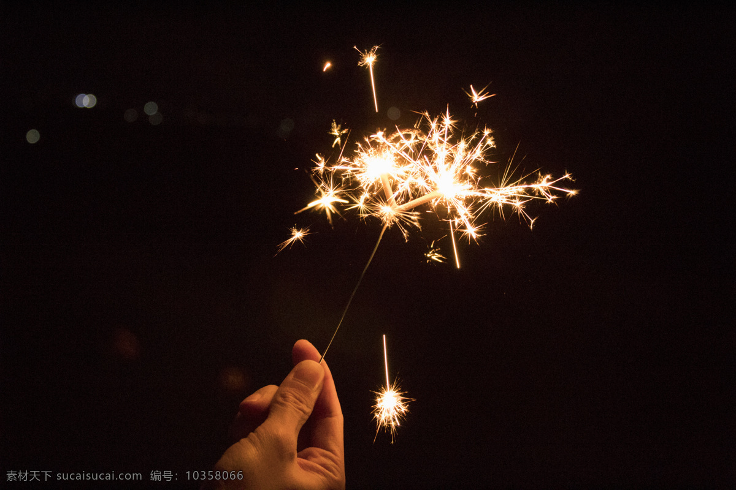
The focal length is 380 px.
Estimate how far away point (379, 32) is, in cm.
26.2
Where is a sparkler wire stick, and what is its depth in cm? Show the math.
Position in the image: (353, 293)
Edges: (321, 362), (386, 224)
Span in pixels = √((386 - 321)² + (362 - 224)²) = 153 px
Physical span ≈ 10.5 cm
Depth = focal length × physical span / span in pixels = 380 × 10.5 / 153 = 26.1 cm
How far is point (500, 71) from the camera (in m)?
0.263
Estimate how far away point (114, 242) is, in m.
0.268
